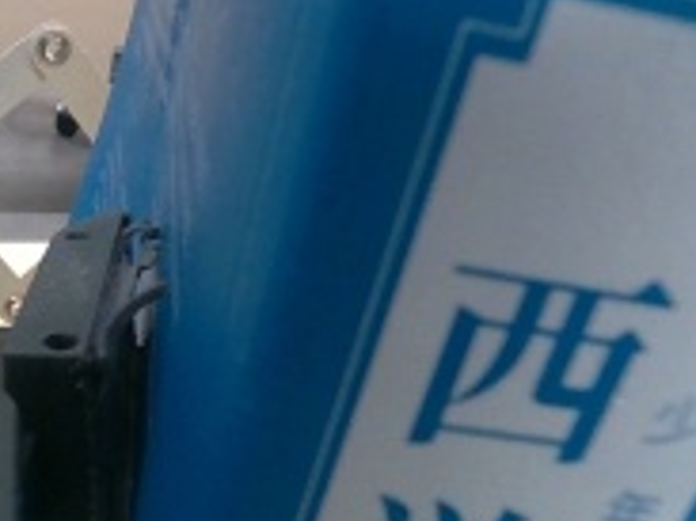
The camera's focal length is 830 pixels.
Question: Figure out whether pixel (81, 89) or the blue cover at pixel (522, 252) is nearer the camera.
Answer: Pretty sure it's the blue cover at pixel (522, 252).

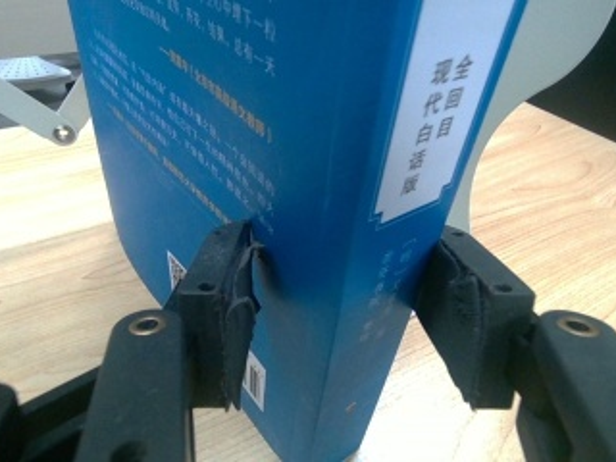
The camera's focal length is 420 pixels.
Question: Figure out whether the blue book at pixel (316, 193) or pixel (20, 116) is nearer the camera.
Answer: Pretty sure it's the blue book at pixel (316, 193).

